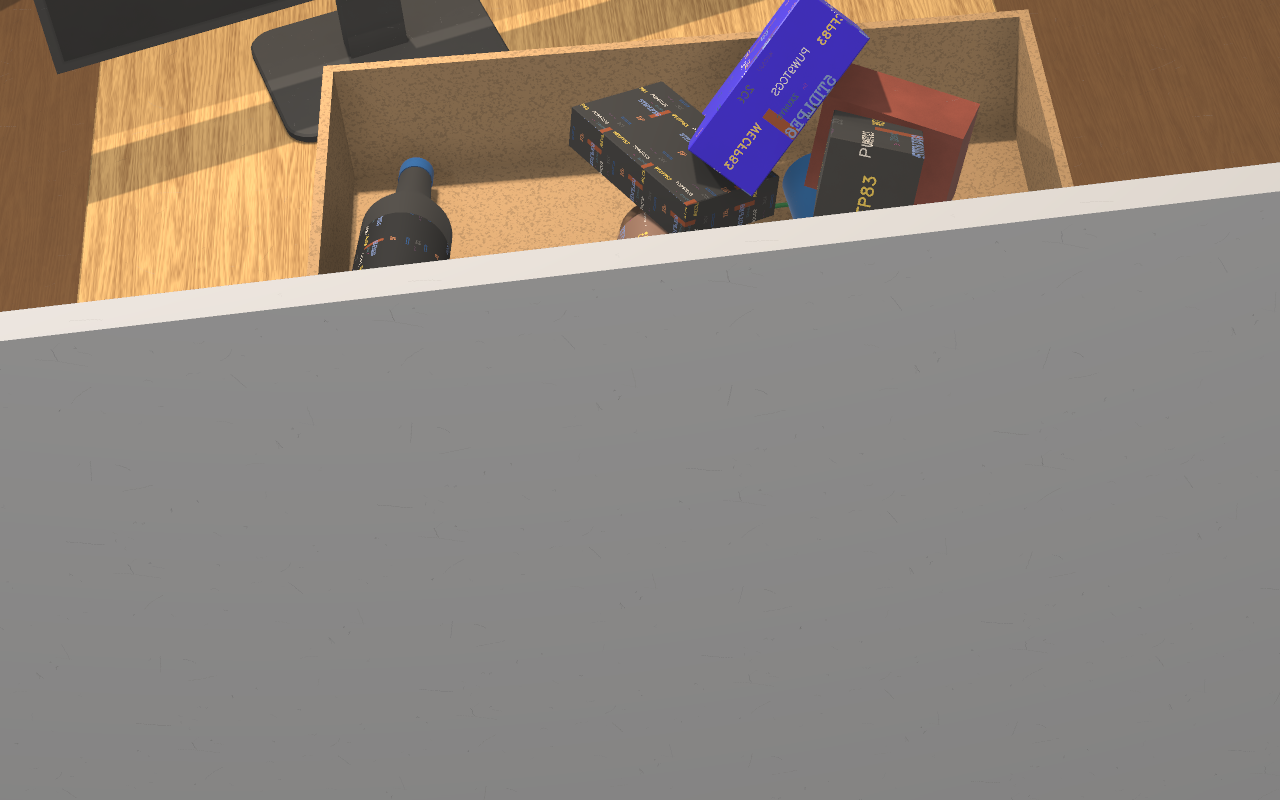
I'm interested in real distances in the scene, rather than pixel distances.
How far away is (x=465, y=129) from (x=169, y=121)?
0.300m

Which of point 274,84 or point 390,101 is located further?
point 274,84

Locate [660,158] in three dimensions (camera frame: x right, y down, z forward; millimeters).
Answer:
(16, -191, 1848)

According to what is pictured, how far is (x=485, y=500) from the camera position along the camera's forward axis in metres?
1.209

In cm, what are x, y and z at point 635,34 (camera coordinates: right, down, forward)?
(-0.4, -34.2, 218.1)

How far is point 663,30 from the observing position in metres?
2.183

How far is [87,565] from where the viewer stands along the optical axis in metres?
1.215

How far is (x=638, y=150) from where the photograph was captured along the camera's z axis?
1854 mm

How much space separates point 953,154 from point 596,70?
34.4 cm

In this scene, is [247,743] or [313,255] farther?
[313,255]

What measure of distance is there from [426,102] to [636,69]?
0.602 feet

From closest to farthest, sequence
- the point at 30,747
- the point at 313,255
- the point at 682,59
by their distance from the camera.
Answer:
the point at 30,747 → the point at 313,255 → the point at 682,59

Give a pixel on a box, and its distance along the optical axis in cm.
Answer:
(662, 161), 184.4 cm

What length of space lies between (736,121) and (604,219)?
23.5cm

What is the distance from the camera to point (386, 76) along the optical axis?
1987mm

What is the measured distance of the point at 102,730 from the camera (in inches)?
51.89

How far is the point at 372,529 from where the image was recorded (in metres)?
1.216

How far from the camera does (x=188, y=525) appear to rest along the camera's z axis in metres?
1.200
